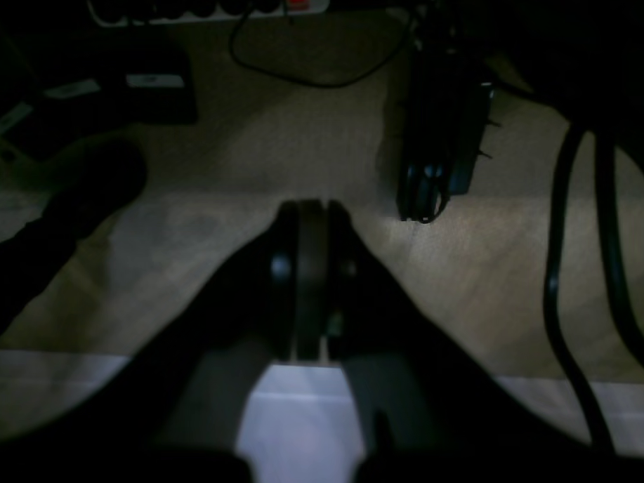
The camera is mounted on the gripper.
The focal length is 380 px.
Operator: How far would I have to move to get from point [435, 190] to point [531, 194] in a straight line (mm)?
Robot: roughly 166 millimeters
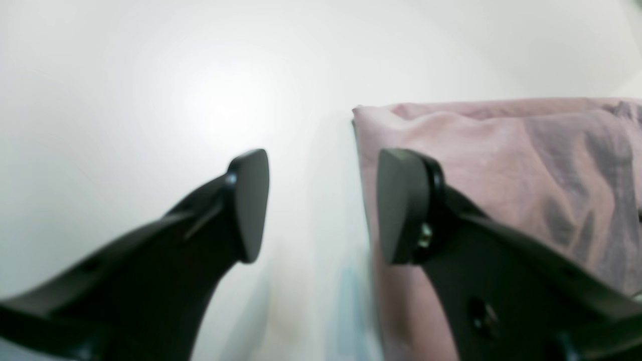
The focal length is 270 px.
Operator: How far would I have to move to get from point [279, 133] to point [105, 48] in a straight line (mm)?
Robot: roughly 132 millimeters
